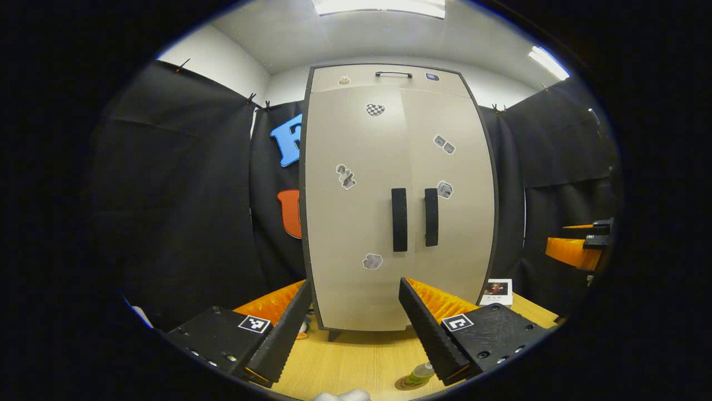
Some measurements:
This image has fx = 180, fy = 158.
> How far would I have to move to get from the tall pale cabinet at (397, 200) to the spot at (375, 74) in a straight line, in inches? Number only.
17.0
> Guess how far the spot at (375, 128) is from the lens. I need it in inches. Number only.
15.1
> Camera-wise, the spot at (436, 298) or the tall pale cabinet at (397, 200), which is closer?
spot at (436, 298)
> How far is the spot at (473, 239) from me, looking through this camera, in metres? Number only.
0.365
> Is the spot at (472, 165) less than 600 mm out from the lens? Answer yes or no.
Yes
